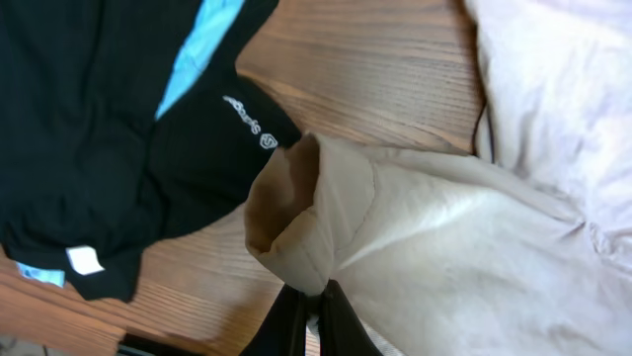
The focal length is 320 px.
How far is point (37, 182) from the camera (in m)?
0.35
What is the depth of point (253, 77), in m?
0.34
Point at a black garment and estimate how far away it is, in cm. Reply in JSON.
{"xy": [119, 181], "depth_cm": 34.8}
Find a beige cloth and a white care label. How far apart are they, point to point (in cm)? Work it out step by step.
Beige cloth: pixel (472, 246), depth ≈ 30.7 cm
White care label: pixel (82, 253), depth ≈ 37.6 cm
Gap across the image ≈ 42.9 cm
Depth gap = 37.6 - 30.7 = 6.9 cm
Distance = sqrt(gap across the image^2 + depth gap^2) = sqrt(42.9^2 + 6.9^2) = 43.5 cm
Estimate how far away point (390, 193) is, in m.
0.29
